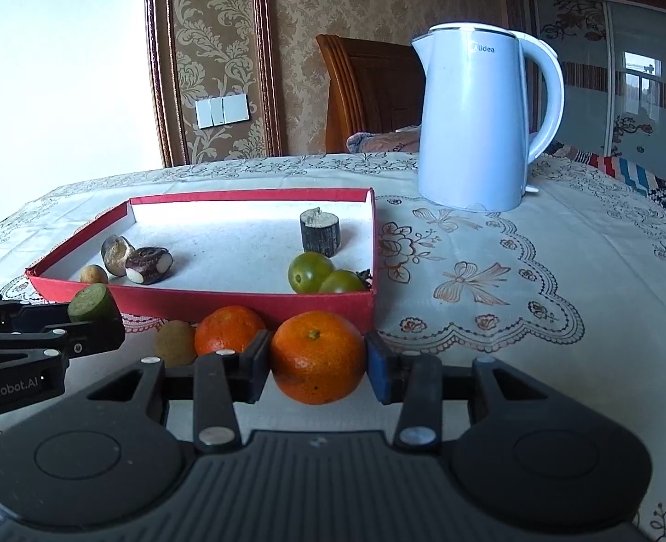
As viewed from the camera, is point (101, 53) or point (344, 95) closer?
point (101, 53)

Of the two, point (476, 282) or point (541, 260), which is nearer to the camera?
point (476, 282)

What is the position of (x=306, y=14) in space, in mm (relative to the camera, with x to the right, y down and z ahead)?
(-91, -964, 1029)

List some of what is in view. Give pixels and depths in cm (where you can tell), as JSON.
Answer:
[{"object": "small brown fruit", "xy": [175, 341], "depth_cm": 18.6}, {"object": "orange", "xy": [318, 356], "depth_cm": 11.8}, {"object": "lace tablecloth", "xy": [489, 285]}]

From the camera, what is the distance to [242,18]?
85.8 centimetres

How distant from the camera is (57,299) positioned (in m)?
0.24

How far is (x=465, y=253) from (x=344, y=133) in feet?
3.40

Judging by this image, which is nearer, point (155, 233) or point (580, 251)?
point (580, 251)

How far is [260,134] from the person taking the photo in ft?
3.53

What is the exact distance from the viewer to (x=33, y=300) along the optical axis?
9.84 inches

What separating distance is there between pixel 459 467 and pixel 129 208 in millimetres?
458

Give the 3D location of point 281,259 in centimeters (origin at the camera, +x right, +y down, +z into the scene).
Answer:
(-4.6, -1.1, 30.4)

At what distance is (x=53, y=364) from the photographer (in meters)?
0.10

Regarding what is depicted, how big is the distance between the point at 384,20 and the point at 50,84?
139.1cm

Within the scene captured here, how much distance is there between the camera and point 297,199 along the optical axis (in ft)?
1.21

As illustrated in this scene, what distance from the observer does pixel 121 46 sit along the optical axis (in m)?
0.69

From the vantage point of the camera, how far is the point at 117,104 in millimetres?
775

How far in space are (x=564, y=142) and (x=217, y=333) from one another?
377.7cm
